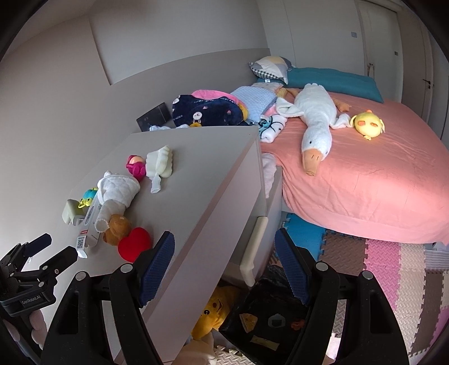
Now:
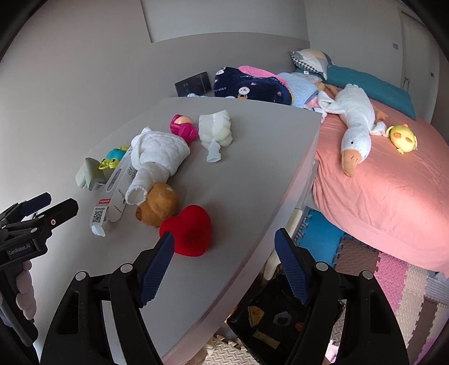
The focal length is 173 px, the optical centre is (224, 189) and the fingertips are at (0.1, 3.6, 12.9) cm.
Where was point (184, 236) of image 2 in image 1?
[131, 249]
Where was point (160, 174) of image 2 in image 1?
[117, 208]
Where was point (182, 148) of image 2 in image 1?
[132, 185]
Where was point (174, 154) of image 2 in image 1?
[126, 191]
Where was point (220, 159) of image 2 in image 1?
[160, 189]
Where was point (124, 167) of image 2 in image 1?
[96, 204]
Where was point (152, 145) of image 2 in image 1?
[110, 186]
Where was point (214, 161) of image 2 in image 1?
[156, 192]
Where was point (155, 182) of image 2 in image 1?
[113, 214]
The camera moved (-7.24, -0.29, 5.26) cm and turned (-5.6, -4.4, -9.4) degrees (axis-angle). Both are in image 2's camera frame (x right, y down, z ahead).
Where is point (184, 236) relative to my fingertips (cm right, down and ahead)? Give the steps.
Same point in image 1: (131, 249)
Lens distortion: too large to triangulate
Depth: about 13.5 cm
Right of the camera: about -3.3 cm
Down from the camera: about 3.9 cm
From the fingertips = (right, down, depth) - fingertips = (-3.3, 3.9, 13.5) - (0.1, 3.6, 12.9) = (-3.4, 0.3, 0.6) cm
Is that point where the fingertips would close? maybe
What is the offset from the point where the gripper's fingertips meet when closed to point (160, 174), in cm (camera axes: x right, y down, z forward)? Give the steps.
Same point in image 1: (117, 208)
Lens distortion: too large to triangulate
Depth: about 17.7 cm
Right of the camera: about -6.9 cm
Down from the camera: about -1.5 cm
From the fingertips = (right, down, depth) - fingertips = (-6.9, -1.5, 17.7) - (0.1, 3.6, 12.9) = (-7.0, -5.1, 4.8) cm
Is that point where the fingertips would close? no
